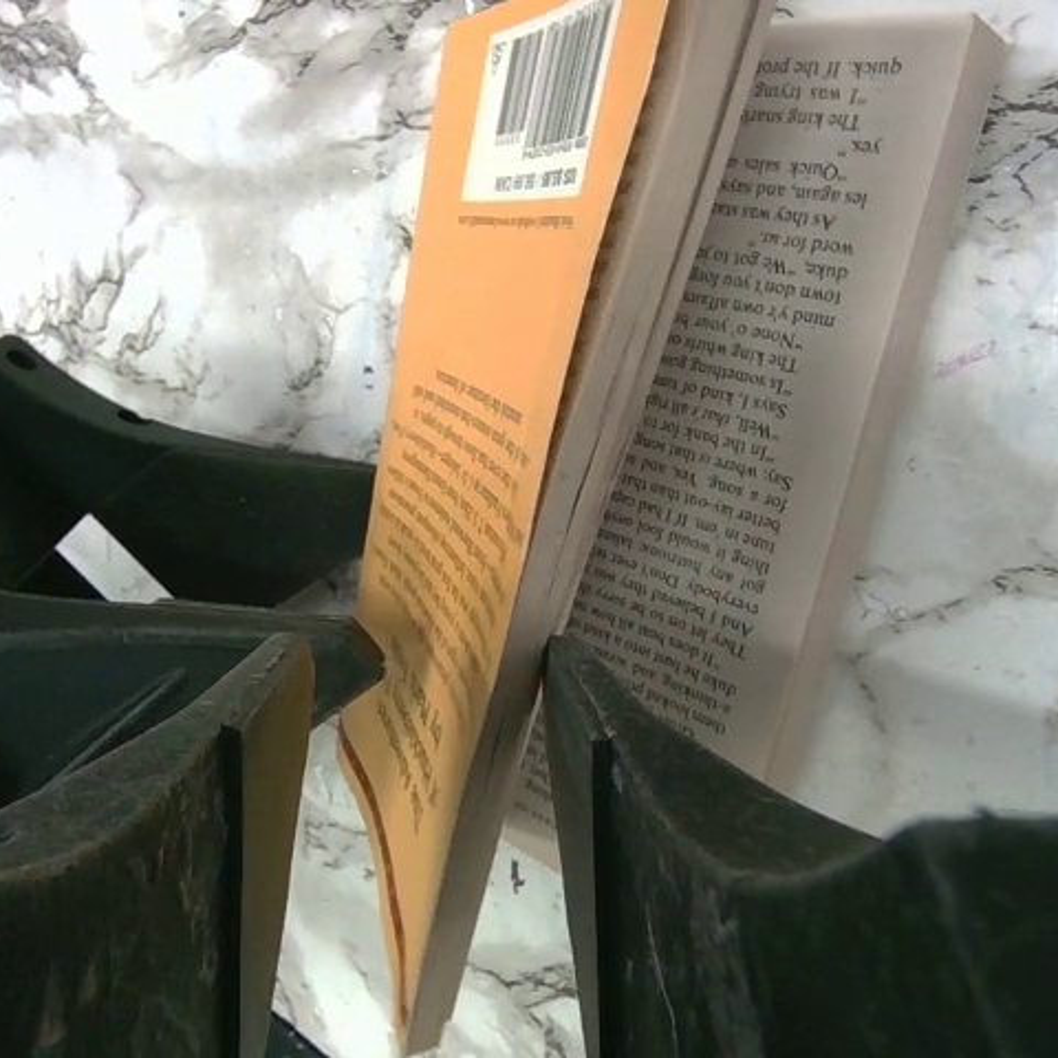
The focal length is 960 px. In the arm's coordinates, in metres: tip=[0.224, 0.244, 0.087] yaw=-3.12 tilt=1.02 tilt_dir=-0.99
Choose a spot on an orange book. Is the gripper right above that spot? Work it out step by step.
Orange book: pixel (591, 87)
Going straight down, the gripper lands at: (467, 643)
Gap right in the image ≈ 0.022 m
Gap up in the image ≈ 0.086 m
Image right, in the arm's axes = (cos(yaw), sin(yaw)) = (cos(-3.12), sin(-3.12)) = (-1.000, -0.022)
Image up, in the arm's axes = (-sin(yaw), cos(yaw)) = (0.022, -1.000)
Move = gap right * image right + gap up * image up = 0.022 * (-1.000, -0.022) + 0.086 * (0.022, -1.000) = (-0.020, -0.086) m
New position = tip + move = (0.224, 0.244) + (-0.020, -0.086) = (0.204, 0.158) m
Distance to move = sqrt((-0.020)^2 + (-0.086)^2) = 0.088 m
Lined up (within 0.02 m)? 0.088 >= 0.02, so no
